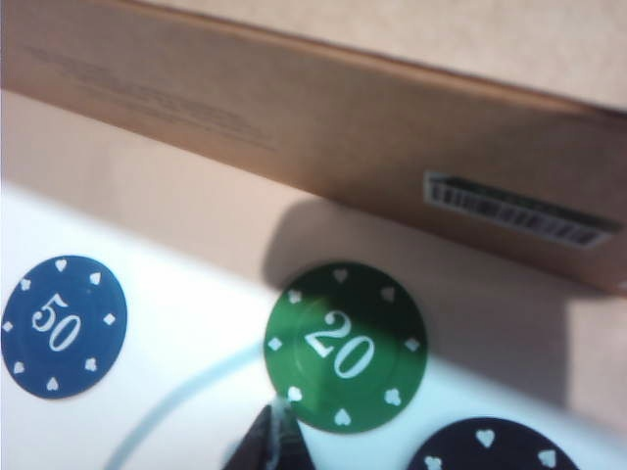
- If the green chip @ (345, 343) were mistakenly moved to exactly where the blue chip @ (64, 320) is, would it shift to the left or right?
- left
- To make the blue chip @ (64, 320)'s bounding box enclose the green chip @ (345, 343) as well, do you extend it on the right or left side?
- right
